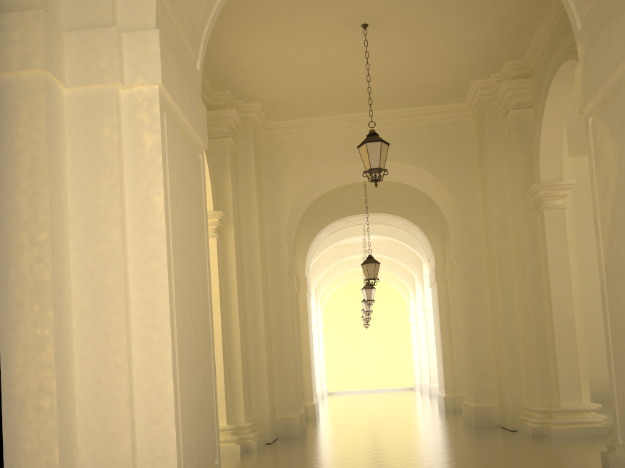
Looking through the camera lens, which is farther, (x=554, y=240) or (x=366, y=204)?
(x=366, y=204)

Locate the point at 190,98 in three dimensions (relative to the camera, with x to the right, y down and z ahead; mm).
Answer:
(-1092, -1196, 5879)

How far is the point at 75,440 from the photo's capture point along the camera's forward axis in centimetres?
438

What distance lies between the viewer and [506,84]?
38.4ft

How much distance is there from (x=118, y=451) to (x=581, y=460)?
5.97 meters

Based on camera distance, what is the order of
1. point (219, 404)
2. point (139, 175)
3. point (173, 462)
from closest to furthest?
point (173, 462)
point (139, 175)
point (219, 404)

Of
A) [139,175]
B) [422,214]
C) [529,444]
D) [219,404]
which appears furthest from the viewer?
[422,214]

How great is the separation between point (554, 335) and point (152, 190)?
8024 mm

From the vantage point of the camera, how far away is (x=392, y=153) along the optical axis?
44.8ft

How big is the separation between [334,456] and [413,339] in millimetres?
24828

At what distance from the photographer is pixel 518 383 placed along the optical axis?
37.7 feet

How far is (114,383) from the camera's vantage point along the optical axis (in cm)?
448

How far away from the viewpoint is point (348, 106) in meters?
13.3

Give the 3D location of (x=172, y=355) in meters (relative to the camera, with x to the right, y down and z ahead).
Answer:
(-1.04, 0.89, 4.59)

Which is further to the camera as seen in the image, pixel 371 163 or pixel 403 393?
pixel 403 393

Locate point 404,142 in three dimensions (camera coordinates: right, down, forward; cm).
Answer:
(191, -186, 1367)

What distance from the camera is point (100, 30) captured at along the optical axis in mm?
5011

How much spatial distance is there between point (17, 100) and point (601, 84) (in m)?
4.65

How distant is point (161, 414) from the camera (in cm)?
451

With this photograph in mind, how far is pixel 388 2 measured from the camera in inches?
387

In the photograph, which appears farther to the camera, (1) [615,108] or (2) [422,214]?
(2) [422,214]

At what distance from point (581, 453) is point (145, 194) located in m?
6.74

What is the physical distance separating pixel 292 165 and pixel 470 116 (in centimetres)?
379
